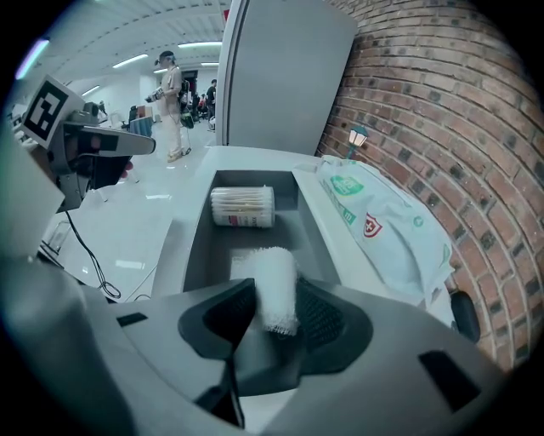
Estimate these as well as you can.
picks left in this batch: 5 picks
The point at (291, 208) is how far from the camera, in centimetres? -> Its depth is about 22.1 centimetres.
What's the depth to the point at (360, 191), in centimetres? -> 10.2 centimetres.
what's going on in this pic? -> A gripper is at a white object over a grey bin that also holds a container of cotton swabs, with a white plastic bag on the table and people in the room behind.
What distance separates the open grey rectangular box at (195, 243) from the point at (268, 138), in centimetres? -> About 62.8 centimetres, straight-line.
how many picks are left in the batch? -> There are 5 picks left.
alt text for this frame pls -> Wrist-camera view of a gripper over a grey bin on a white table, next to a brick wall.
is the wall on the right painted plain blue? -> No, it's a reddish-brown brick pattern.
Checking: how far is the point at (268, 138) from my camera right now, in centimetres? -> The point at (268, 138) sits about 57.8 centimetres away.
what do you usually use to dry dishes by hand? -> A dish towel
